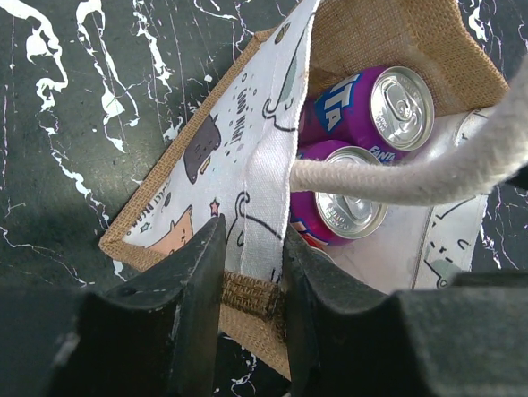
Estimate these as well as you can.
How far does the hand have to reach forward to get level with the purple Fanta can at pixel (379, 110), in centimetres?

9.1

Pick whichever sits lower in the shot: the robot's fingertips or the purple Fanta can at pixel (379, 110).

the robot's fingertips

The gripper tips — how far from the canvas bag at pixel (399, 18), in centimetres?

15.5

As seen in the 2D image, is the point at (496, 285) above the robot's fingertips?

nope

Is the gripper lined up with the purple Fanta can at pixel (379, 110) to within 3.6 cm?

nope

